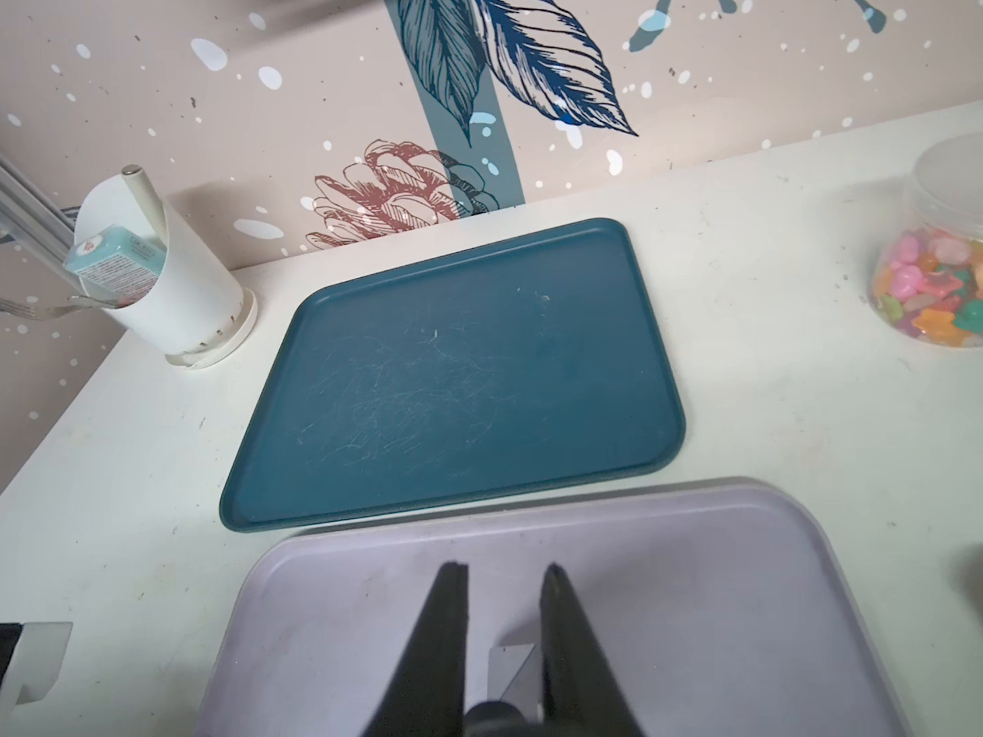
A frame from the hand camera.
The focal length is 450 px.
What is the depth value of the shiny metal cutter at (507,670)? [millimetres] 66 mm.
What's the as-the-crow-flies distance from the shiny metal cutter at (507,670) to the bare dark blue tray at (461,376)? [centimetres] 33.7 cm.
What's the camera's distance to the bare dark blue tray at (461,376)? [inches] 15.8 in.
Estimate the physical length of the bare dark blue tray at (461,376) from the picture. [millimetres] 384 mm.
